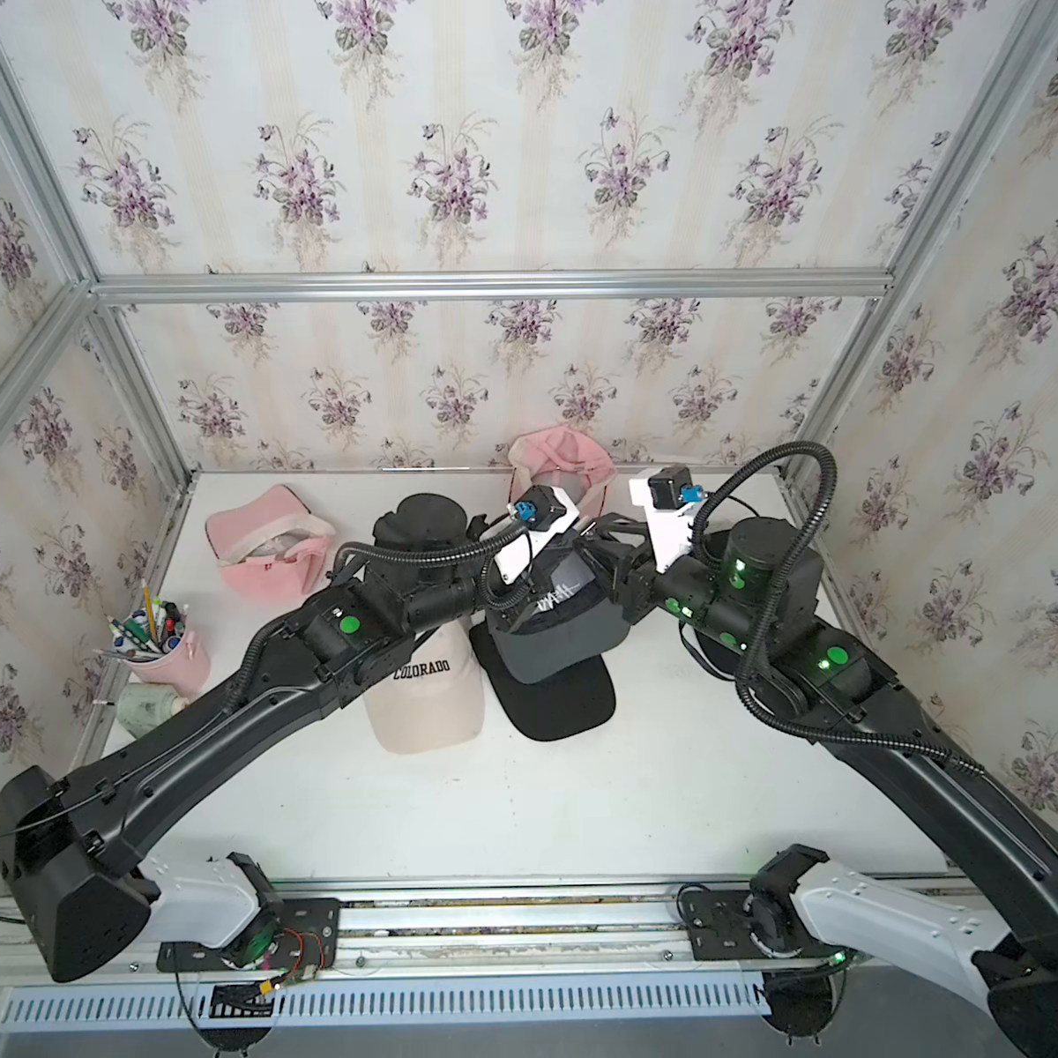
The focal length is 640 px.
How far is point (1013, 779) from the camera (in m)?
0.802
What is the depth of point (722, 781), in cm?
86.5
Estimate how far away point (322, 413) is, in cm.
118.5
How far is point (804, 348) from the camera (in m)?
1.089
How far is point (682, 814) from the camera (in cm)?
84.9
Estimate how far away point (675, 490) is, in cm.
55.8
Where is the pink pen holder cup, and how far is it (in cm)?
(154, 640), 90.6 cm
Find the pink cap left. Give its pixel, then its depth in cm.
(273, 546), 110.5 cm
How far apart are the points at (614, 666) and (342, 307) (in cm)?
71.0
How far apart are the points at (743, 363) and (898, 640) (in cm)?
51.7
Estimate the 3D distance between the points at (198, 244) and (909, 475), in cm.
112.4
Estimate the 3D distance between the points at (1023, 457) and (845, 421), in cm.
36.8
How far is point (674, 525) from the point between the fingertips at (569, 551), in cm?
11.8
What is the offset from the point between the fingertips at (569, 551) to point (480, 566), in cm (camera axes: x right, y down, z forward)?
-9.3, 1.1, -8.3
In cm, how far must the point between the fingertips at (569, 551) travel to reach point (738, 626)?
17.8
